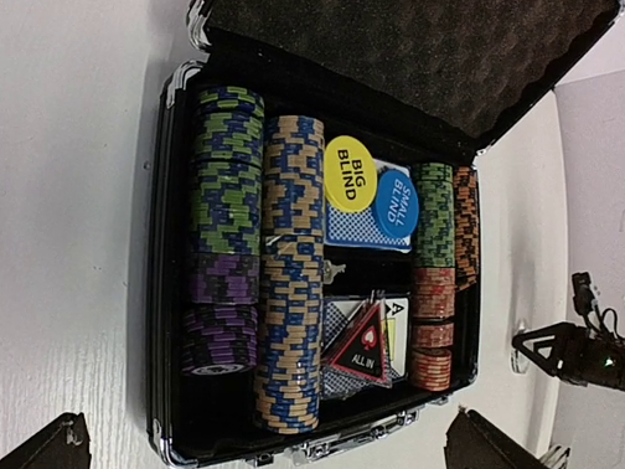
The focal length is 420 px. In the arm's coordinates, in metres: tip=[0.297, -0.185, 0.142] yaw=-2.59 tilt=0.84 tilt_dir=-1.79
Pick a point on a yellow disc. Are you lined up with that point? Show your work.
Yellow disc: pixel (351, 176)
Going straight down, the gripper lands at: (106, 354)
Error right in the image ≈ 0.140 m
Error up in the image ≈ 0.105 m
Image right, in the arm's axes = (cos(yaw), sin(yaw)) = (cos(-2.59), sin(-2.59)) = (-0.852, -0.524)
Image up, in the arm's axes = (-sin(yaw), cos(yaw)) = (0.524, -0.852)
Move = error right × image right + error up × image up = 0.140 × (-0.852, -0.524) + 0.105 × (0.524, -0.852) = (-0.064, -0.163) m
Target = tip + move = (0.297, -0.185) + (-0.064, -0.163) = (0.233, -0.348) m
Distance to move = √((-0.064)² + (-0.163)²) = 0.175 m
Lined up (within 0.02 m)? 0.175 ≥ 0.02, so no
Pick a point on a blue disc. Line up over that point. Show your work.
Blue disc: pixel (396, 207)
Going straight down, the gripper lands at: (106, 354)
Error right in the image ≈ 0.184 m
Error up in the image ≈ 0.090 m
Image right, in the arm's axes = (cos(yaw), sin(yaw)) = (cos(-2.59), sin(-2.59)) = (-0.852, -0.524)
Image up, in the arm's axes = (-sin(yaw), cos(yaw)) = (0.524, -0.852)
Move = error right × image right + error up × image up = 0.184 × (-0.852, -0.524) + 0.090 × (0.524, -0.852) = (-0.110, -0.173) m
Target = tip + move = (0.297, -0.185) + (-0.110, -0.173) = (0.187, -0.358) m
Distance to move = √((-0.110)² + (-0.173)²) = 0.205 m
Lined up already (within 0.02 m)? 0.205 ≥ 0.02, so no
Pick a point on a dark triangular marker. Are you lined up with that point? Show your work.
Dark triangular marker: pixel (360, 354)
Going straight down, the gripper lands at: (106, 354)
Error right in the image ≈ 0.147 m
Error up in the image ≈ -0.009 m
Image right, in the arm's axes = (cos(yaw), sin(yaw)) = (cos(-2.59), sin(-2.59)) = (-0.852, -0.524)
Image up, in the arm's axes = (-sin(yaw), cos(yaw)) = (0.524, -0.852)
Move = error right × image right + error up × image up = 0.147 × (-0.852, -0.524) + (-0.009) × (0.524, -0.852) = (-0.130, -0.069) m
Target = tip + move = (0.297, -0.185) + (-0.130, -0.069) = (0.167, -0.254) m
Distance to move = √((-0.130)² + (-0.069)²) = 0.147 m
Lined up (within 0.02 m)? 0.147 ≥ 0.02, so no
